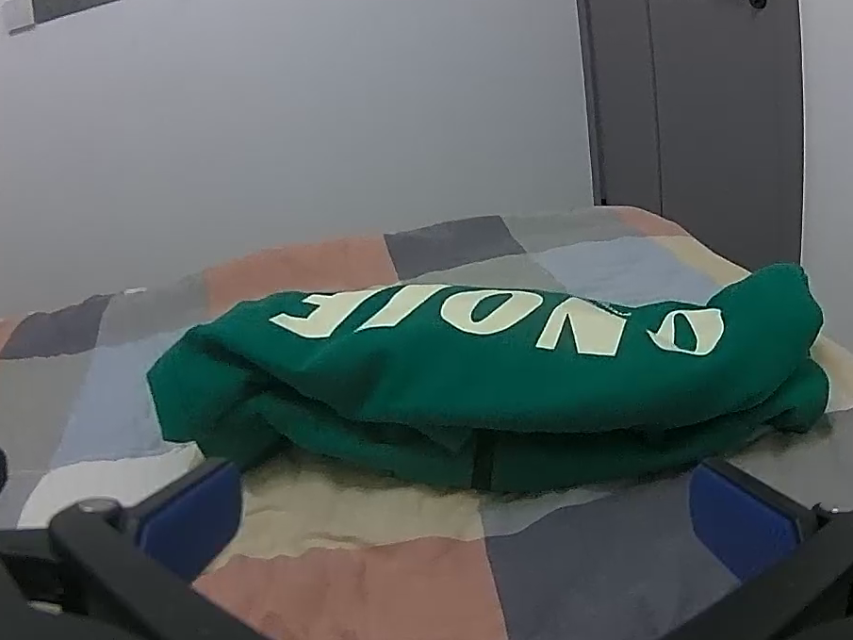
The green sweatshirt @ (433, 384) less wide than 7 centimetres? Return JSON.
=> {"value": false}
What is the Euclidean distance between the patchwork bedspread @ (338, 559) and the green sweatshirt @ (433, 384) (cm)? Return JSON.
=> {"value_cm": 13.5}
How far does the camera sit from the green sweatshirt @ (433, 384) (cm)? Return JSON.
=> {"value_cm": 47.6}
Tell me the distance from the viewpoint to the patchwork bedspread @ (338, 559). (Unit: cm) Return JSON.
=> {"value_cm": 44.8}
